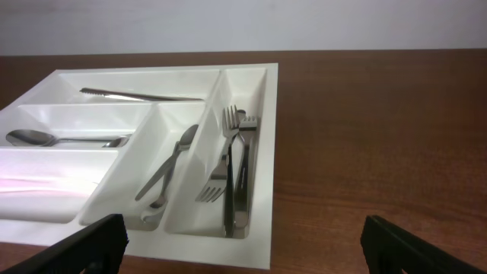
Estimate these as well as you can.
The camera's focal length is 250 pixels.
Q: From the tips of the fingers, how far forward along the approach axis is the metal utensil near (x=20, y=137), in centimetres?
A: 27.2 centimetres ahead.
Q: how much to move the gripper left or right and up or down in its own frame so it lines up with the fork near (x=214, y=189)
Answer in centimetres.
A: The sideways and vertical offset from the gripper's axis to the fork near (x=214, y=189) is 3.2 centimetres to the left and 10.0 centimetres down.
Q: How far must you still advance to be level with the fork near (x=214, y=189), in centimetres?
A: Around 15.7 centimetres forward.
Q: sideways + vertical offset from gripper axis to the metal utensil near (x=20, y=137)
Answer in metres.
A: The gripper should go 0.346 metres to the left and 0.089 metres down.
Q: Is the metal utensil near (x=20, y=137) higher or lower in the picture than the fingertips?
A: The metal utensil near (x=20, y=137) is higher in the picture.
